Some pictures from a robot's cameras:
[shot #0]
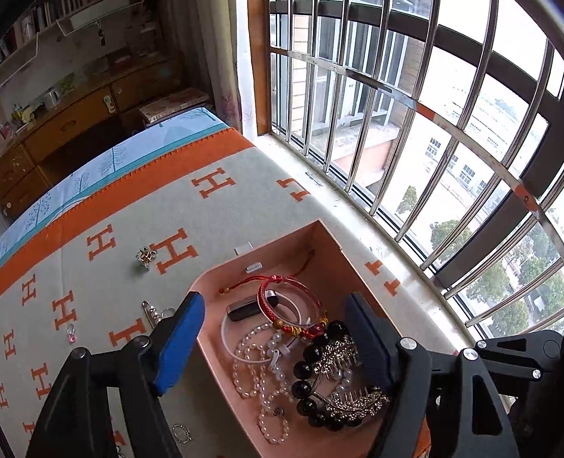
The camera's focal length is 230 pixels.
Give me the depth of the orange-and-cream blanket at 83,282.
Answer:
20.3 centimeters.
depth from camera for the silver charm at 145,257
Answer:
21.5 centimeters.
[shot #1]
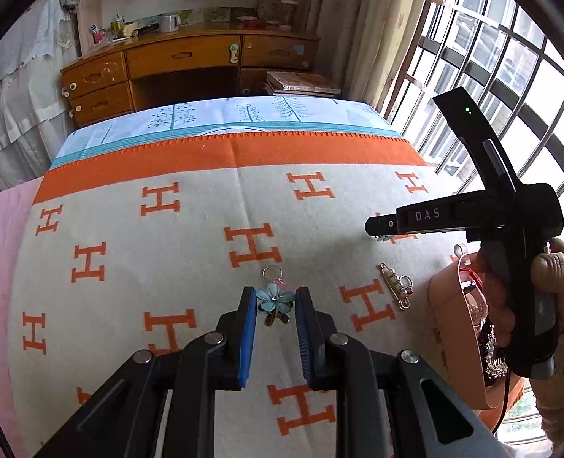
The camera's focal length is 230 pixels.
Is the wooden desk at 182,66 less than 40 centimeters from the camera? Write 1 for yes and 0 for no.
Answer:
0
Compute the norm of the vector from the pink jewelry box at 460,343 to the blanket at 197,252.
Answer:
27.1 centimeters.
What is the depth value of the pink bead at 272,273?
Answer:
20.5 centimeters.
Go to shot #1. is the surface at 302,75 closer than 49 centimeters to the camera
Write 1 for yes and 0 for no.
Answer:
0
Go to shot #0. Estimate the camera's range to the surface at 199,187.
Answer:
29.0 centimeters.
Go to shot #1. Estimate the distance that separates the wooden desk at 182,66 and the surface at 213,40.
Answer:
17.1 centimeters.
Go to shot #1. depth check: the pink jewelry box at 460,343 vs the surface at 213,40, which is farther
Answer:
The surface at 213,40.
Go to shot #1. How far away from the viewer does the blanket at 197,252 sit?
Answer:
20.5 centimeters.
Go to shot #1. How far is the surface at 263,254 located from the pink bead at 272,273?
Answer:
2.1 centimeters.
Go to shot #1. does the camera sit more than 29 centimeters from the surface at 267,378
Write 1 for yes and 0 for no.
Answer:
0
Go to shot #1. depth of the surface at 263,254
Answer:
21.4 centimeters.
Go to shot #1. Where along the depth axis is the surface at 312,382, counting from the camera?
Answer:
6.5 centimeters.
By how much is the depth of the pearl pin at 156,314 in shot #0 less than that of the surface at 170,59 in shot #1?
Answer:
51.1 centimeters.
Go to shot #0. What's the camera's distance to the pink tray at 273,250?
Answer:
19.5 centimeters.
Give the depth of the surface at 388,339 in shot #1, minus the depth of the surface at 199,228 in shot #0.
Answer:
-7.1 centimeters.
